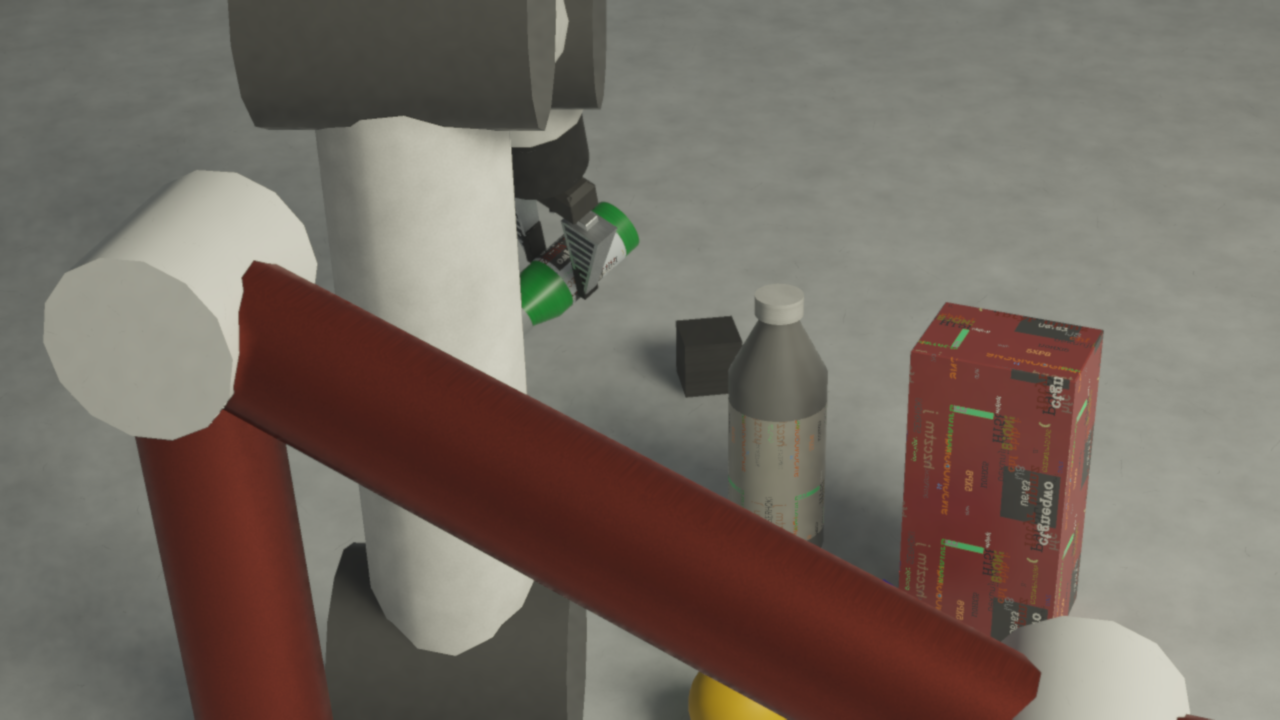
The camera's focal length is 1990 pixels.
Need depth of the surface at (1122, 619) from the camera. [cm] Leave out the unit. 121.1
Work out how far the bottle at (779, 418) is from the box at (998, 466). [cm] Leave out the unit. 14.8
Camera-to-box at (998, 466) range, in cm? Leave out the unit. 113.3
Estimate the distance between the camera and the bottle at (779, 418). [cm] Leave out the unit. 121.7
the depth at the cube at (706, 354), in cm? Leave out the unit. 144.8
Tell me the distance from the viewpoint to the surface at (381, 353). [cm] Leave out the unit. 55.6
